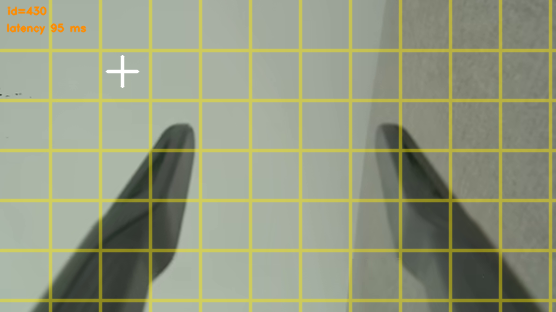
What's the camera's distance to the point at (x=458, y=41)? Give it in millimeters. about 246 millimeters
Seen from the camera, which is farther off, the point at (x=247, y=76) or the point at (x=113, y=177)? the point at (x=113, y=177)
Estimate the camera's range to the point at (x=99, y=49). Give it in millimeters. about 641 millimeters
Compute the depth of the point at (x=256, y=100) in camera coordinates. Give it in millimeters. about 715 millimeters
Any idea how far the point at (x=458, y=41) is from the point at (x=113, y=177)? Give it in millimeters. about 675 millimeters
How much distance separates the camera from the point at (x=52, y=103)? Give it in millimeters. about 692 millimeters
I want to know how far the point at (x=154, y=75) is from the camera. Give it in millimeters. about 675 millimeters
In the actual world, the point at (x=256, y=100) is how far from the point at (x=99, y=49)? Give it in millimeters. about 243 millimeters
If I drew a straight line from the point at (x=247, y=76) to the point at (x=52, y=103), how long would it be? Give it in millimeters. about 302 millimeters
